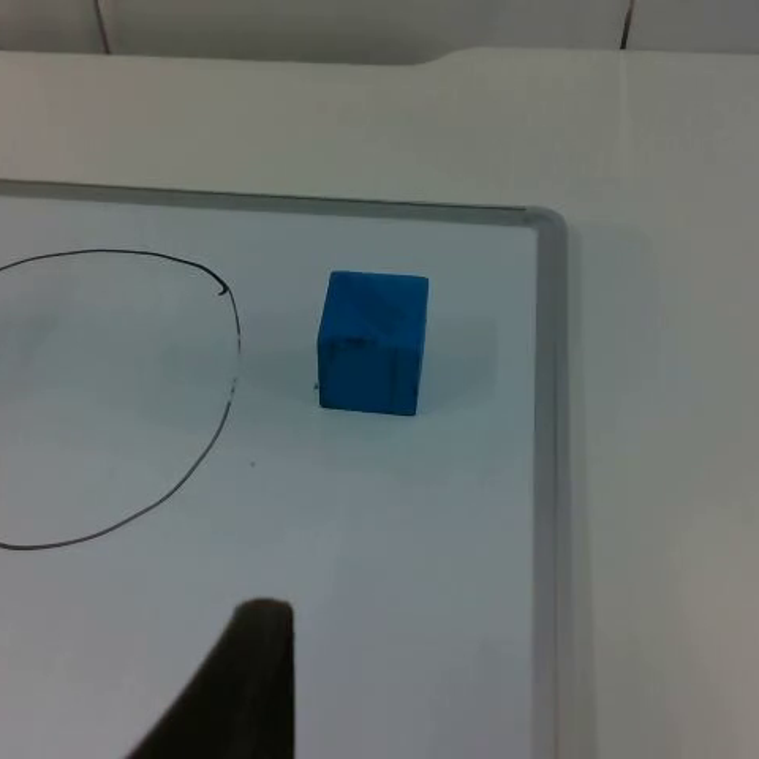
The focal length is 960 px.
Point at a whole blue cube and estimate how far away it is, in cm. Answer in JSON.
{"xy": [370, 347], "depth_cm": 44.2}
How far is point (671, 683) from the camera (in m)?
0.385
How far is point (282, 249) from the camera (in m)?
0.565
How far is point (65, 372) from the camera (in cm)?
50.7
